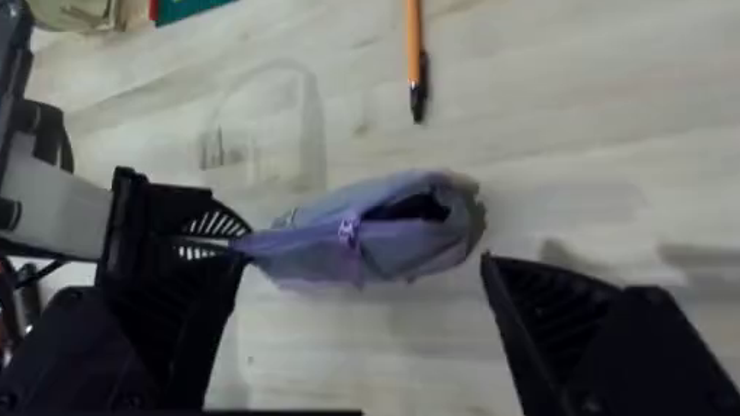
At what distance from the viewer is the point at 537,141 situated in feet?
1.344

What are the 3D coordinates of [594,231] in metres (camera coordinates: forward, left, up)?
(0.382, -0.159, -0.017)

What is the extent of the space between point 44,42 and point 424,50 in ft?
2.558

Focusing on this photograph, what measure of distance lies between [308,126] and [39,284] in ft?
2.075

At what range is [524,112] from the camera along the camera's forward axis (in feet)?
1.365

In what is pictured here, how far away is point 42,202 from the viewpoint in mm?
371

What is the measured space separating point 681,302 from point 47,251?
442 mm

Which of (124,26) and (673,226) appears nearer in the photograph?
(673,226)

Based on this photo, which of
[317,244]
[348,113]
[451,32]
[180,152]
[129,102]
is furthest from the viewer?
[129,102]

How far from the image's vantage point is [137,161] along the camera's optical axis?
724mm

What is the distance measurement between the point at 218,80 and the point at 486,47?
338 millimetres

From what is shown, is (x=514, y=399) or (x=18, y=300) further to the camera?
(x=18, y=300)

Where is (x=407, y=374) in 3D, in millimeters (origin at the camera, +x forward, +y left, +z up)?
(463, -32, -146)

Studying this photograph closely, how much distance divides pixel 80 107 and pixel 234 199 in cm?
40.2

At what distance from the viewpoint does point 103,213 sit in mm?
408

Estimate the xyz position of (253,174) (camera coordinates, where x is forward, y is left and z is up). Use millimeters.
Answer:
(588, 130, 37)

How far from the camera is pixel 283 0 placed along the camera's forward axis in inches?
22.70

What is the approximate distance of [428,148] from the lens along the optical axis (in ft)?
1.518

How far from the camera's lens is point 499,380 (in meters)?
0.416

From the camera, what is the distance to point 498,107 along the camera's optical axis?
16.90 inches

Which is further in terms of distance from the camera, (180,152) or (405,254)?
(180,152)

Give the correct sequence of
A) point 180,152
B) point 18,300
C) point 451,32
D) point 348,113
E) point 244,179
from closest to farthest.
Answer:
point 451,32 < point 348,113 < point 244,179 < point 180,152 < point 18,300

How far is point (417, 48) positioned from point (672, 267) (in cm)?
26.4
